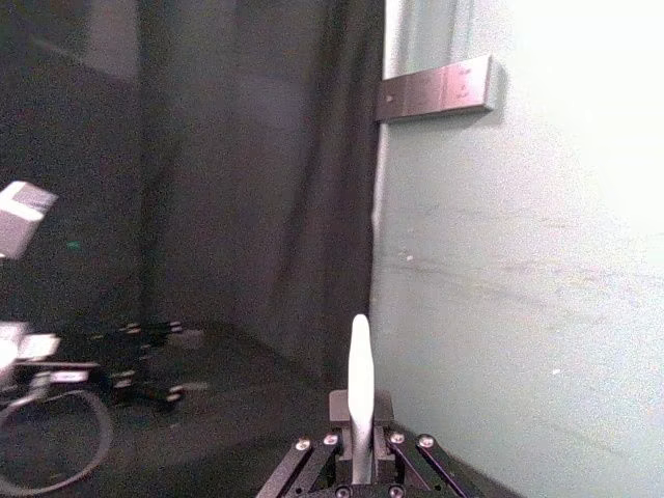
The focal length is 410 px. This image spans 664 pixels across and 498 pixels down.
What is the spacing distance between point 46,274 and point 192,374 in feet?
1.084

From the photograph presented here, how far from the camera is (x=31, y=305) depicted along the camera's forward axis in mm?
700

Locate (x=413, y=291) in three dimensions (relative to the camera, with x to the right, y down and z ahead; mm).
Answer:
(172, 87, 860)

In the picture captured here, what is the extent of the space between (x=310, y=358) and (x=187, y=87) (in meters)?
0.622

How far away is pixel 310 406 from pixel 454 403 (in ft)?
1.210

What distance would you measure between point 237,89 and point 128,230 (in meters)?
0.339

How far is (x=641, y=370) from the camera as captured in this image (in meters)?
0.569

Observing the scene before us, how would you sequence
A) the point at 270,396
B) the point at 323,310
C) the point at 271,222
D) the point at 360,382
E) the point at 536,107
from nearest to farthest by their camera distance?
the point at 360,382
the point at 270,396
the point at 536,107
the point at 271,222
the point at 323,310

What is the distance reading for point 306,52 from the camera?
32.77 inches

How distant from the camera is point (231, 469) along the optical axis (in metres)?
0.409

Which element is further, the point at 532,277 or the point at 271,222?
the point at 271,222

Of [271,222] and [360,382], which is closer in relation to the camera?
[360,382]

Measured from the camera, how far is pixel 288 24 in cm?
80.7

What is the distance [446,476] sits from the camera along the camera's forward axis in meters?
0.113

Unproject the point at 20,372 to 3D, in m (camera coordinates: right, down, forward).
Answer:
(-0.251, 0.099, 0.327)

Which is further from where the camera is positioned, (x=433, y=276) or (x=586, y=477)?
(x=433, y=276)

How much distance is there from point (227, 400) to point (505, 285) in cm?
49.4

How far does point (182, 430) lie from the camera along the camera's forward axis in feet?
1.537

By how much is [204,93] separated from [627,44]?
0.687 meters

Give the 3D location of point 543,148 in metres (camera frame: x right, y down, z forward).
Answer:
(0.346, -0.165, 0.663)

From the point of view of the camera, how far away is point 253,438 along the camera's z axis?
465 mm

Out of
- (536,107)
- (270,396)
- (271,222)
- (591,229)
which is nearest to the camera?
(270,396)

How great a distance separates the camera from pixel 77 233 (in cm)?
71.0
